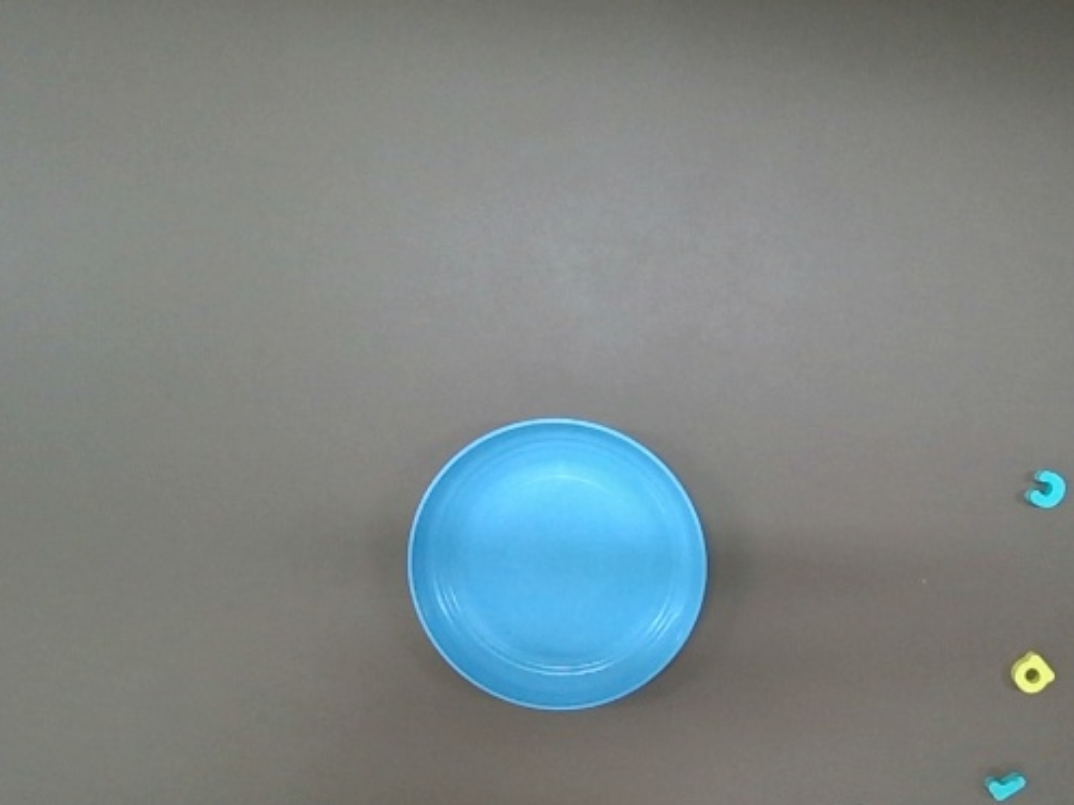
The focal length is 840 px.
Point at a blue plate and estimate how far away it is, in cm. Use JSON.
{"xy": [556, 537], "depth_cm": 57.5}
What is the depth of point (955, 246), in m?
0.556
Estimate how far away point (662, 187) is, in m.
0.547
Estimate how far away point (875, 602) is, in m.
0.591
